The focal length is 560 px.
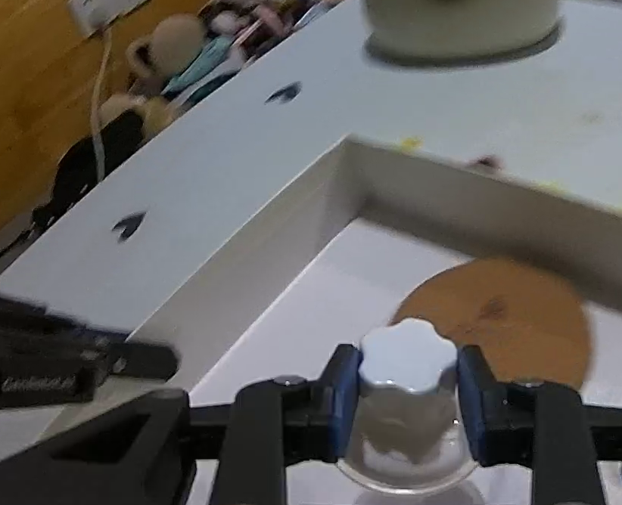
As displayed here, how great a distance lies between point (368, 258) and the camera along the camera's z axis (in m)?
0.319

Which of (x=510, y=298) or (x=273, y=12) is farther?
(x=273, y=12)

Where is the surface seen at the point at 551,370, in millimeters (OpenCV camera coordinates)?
(102, 53, 224)

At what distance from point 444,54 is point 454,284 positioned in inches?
9.61

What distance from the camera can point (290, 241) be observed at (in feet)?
1.043

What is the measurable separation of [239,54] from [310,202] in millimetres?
767

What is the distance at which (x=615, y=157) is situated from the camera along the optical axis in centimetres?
30.9

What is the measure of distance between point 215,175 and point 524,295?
0.265 m

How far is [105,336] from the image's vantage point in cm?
25.3

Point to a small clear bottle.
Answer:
[405,439]

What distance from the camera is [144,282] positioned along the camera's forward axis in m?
0.373

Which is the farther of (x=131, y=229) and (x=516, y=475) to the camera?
(x=131, y=229)

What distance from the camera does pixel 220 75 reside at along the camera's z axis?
0.969 m

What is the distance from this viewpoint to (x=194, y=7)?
110.0 centimetres

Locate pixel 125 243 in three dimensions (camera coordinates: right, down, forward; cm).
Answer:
(-14.2, -0.5, 41.4)

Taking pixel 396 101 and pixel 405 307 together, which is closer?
pixel 405 307

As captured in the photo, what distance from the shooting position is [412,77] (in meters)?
0.446

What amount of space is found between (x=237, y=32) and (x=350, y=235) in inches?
35.15
